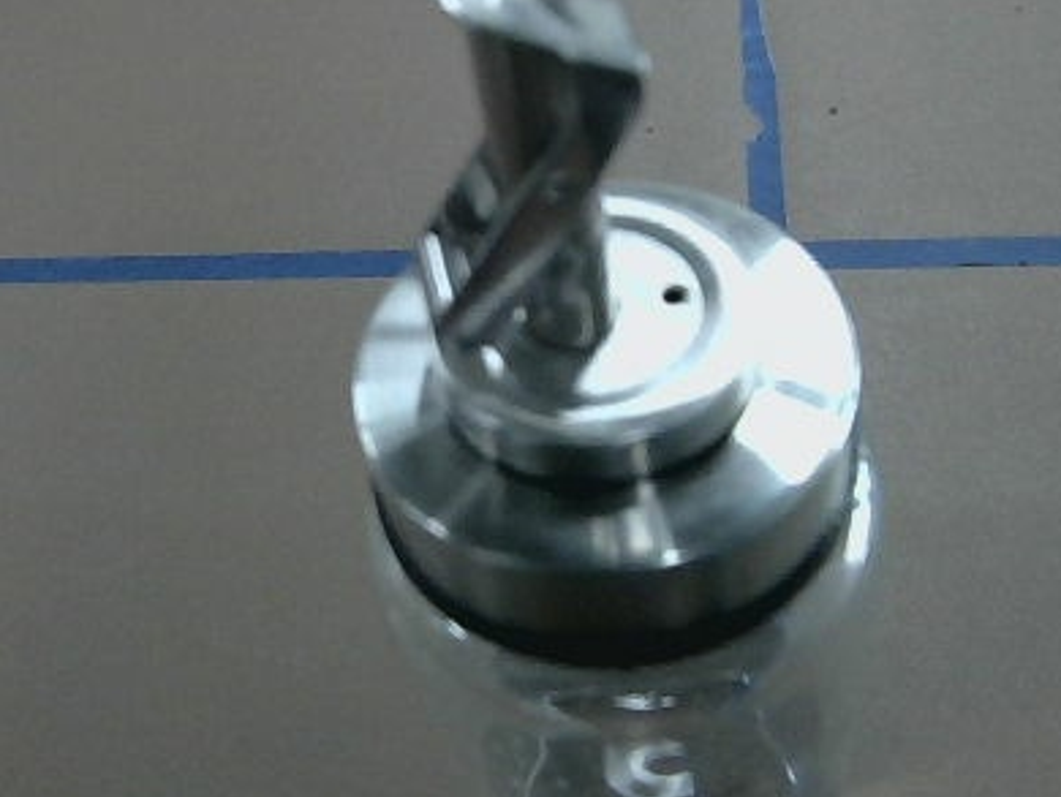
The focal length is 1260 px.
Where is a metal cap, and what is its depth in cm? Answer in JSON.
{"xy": [613, 442], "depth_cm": 11.5}
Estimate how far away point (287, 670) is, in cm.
29.0
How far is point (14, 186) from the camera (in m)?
0.41
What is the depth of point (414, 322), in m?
0.13
